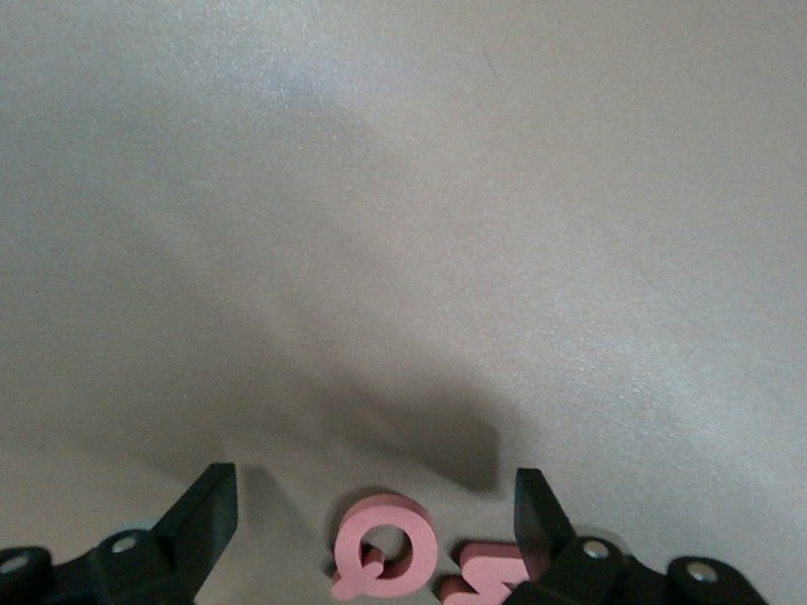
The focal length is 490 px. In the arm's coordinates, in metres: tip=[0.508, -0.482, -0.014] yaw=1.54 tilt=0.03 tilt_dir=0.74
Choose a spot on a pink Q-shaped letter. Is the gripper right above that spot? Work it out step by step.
Pink Q-shaped letter: pixel (366, 574)
Spot straight below the gripper: (376, 492)
Gap right in the picture ≈ -0.003 m
Gap up in the picture ≈ -0.021 m
Picture right, in the arm's axes = (cos(yaw), sin(yaw)) = (cos(1.54), sin(1.54)) = (0.031, 1.000)
Picture up, in the arm's axes = (-sin(yaw), cos(yaw)) = (-1.000, 0.031)
Move = gap right * picture right + gap up * picture up = -0.003 * (0.031, 1.000) + (-0.021) * (-1.000, 0.031) = (0.021, -0.004) m
Goal = tip + move = (0.508, -0.482) + (0.021, -0.004) = (0.529, -0.486) m
Length of the move = sqrt(0.021^2 + (-0.004)^2) = 0.021 m
Lined up (within 0.02 m)? 0.021 >= 0.02, so no
